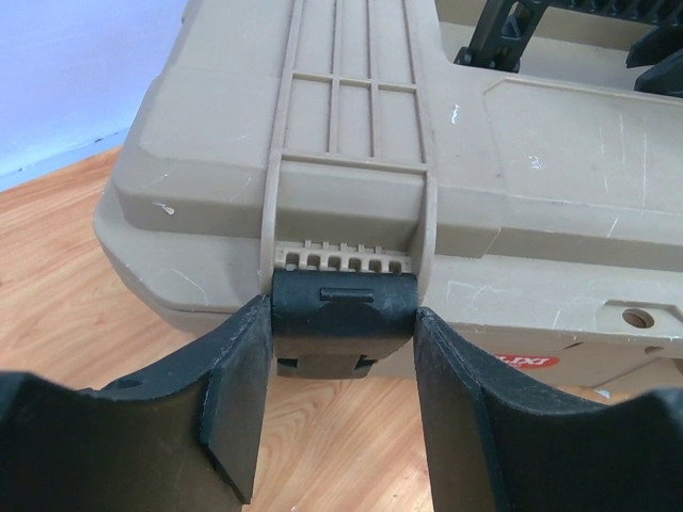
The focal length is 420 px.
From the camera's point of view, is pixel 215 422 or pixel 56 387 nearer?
pixel 56 387

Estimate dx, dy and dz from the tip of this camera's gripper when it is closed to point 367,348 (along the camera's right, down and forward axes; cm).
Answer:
(0.8, 1.4, 0.5)

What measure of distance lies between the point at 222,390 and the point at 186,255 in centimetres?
9.0

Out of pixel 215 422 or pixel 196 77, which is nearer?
pixel 215 422

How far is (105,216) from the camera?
0.548ft

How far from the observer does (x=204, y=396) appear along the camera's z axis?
0.252ft

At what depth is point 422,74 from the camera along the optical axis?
191 mm

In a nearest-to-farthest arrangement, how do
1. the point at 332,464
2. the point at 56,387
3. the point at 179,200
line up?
the point at 56,387 < the point at 179,200 < the point at 332,464

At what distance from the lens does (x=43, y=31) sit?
34.1cm

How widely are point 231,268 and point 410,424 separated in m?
0.216

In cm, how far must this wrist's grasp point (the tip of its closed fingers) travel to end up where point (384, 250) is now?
3.3

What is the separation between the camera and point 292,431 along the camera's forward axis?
0.986ft

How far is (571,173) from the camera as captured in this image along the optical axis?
0.179m

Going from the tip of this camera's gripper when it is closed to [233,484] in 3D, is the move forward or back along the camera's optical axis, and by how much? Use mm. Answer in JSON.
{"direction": "back", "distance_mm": 53}

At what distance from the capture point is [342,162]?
0.502 ft

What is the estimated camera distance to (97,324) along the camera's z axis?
1.048 ft

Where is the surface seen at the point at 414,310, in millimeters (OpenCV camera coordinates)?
(23, 18, 144)

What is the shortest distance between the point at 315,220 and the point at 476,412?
95 millimetres

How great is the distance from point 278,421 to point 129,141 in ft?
0.721

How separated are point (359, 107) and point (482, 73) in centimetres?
7.0

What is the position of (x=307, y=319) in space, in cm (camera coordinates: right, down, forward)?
(-1.4, 2.0, 14.1)

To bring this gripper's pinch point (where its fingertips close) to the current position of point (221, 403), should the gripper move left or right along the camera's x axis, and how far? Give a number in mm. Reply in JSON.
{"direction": "left", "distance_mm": 25}

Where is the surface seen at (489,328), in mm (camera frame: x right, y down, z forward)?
(58, 28, 172)

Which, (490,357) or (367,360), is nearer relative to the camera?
(490,357)

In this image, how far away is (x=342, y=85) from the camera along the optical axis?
18.2 cm

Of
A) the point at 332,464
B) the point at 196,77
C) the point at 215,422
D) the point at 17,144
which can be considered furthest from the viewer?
the point at 17,144

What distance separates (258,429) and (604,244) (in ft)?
0.517
